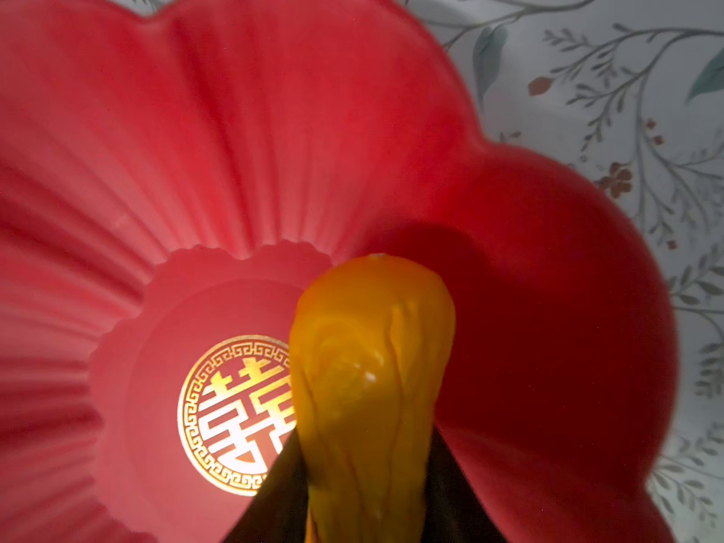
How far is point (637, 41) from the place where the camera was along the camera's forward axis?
119 millimetres

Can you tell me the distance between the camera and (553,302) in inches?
3.36

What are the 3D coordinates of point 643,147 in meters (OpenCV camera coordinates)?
(0.114, -0.047, 0.120)

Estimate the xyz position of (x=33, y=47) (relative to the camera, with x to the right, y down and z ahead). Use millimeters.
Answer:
(-83, -53, 77)

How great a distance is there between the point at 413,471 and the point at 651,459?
0.06 m

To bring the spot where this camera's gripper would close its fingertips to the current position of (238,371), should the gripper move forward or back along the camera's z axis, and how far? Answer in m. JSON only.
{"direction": "forward", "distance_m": 0.029}

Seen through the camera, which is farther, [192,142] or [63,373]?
[63,373]

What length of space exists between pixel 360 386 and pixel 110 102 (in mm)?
99

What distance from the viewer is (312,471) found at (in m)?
0.07

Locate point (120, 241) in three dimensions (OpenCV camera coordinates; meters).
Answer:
(-0.088, -0.010, 0.113)

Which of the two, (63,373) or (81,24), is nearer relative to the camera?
(81,24)

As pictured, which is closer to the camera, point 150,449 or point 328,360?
point 328,360

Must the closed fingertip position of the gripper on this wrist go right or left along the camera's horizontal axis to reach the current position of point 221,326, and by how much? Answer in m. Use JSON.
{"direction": "left", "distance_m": 0.057}

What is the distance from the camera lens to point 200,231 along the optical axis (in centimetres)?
11.8

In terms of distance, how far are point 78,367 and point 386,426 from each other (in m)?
0.13

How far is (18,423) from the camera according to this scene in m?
0.12

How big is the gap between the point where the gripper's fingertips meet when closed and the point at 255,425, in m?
0.05

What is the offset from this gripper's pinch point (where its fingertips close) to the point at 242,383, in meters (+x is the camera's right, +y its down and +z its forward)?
(-0.048, -0.006, 0.029)

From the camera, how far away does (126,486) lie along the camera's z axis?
0.13 m

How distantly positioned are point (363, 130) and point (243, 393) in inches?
4.07

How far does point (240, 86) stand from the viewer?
0.08 m

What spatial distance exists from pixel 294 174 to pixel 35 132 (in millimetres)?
71

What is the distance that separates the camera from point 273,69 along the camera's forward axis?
3.17 inches

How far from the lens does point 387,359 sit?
7.0 cm

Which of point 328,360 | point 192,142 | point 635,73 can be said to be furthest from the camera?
point 635,73

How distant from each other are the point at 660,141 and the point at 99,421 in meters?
0.25

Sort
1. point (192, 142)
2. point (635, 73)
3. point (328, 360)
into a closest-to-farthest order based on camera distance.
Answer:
1. point (328, 360)
2. point (192, 142)
3. point (635, 73)
